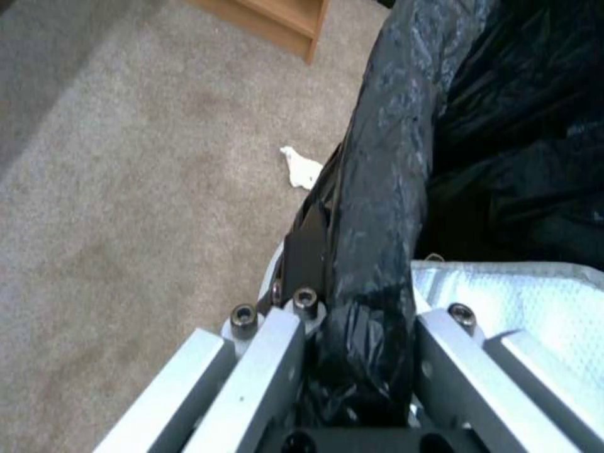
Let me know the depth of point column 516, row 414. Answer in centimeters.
I'd say 6.2 cm.
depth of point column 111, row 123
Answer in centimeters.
It's 58.9 cm away.
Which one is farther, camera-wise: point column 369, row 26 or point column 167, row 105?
Point column 369, row 26, it's more distant.
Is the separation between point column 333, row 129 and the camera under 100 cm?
yes
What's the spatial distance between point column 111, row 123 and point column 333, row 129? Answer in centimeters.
It comes to 48.4 cm.
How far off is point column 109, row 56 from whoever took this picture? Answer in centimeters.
That's 64.8 cm.
